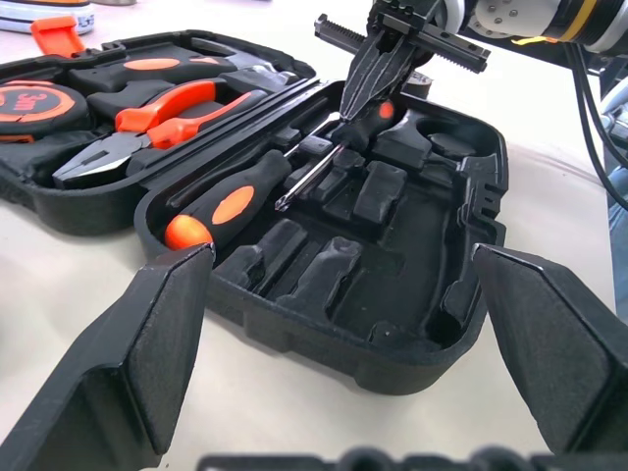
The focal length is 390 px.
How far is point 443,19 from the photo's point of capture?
0.825ft

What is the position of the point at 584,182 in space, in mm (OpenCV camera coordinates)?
(221, -46, 314)

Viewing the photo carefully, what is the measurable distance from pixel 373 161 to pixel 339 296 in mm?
103

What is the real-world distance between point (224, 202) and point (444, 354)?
0.11 meters

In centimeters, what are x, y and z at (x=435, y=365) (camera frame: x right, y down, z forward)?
(3.8, 4.1, 12.3)

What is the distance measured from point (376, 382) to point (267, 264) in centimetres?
6.3

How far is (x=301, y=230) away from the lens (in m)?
0.18

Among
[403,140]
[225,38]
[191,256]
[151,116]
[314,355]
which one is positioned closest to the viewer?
[191,256]

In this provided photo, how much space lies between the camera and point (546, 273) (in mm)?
75

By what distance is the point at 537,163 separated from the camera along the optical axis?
0.33 m

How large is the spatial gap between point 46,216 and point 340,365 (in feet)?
0.45

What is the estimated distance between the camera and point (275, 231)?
17.8 cm

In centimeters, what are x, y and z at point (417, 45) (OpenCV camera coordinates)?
(6.6, -12.3, 24.5)

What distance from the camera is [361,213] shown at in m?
0.20

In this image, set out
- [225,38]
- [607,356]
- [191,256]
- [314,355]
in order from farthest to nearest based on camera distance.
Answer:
[225,38] > [314,355] > [191,256] > [607,356]

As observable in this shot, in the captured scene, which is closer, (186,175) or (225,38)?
(186,175)

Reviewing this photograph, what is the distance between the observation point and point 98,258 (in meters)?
0.17

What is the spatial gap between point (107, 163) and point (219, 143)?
5.7cm

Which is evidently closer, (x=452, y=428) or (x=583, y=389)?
(x=583, y=389)

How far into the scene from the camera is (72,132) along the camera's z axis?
0.20m

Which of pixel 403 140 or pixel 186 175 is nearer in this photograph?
pixel 186 175

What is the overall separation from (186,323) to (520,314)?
0.231 ft

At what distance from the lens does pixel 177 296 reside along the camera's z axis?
0.08m
